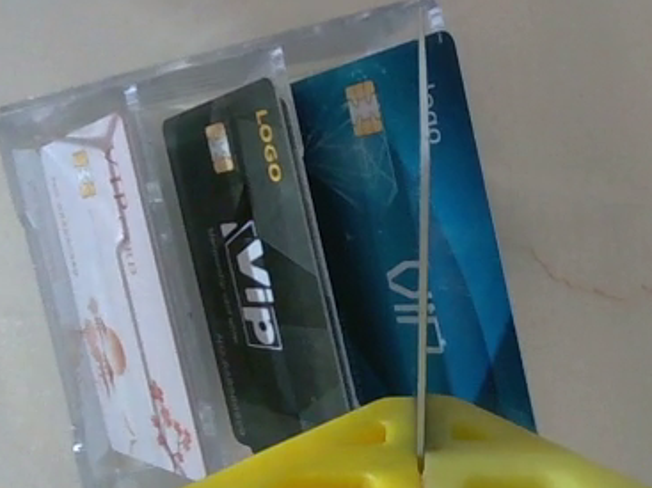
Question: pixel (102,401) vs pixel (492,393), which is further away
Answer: Between pixel (102,401) and pixel (492,393), the object deeper in the scene is pixel (102,401).

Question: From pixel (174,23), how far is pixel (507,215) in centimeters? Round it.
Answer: Going straight from pixel (174,23) to pixel (507,215) covers 11 centimetres.

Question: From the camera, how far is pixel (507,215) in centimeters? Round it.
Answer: The z-distance from the camera to pixel (507,215) is 19 centimetres.

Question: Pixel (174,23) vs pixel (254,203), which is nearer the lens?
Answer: When pixel (174,23) and pixel (254,203) are compared by distance to the camera, the closer is pixel (254,203).

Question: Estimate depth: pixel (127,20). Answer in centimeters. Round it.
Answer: From the viewpoint of this photo, pixel (127,20) is 20 centimetres away.

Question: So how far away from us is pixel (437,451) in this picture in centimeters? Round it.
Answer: Pixel (437,451) is at a depth of 8 centimetres.

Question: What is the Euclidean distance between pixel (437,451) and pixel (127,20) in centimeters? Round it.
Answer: Measured in 3D, the distance from pixel (437,451) to pixel (127,20) is 16 centimetres.

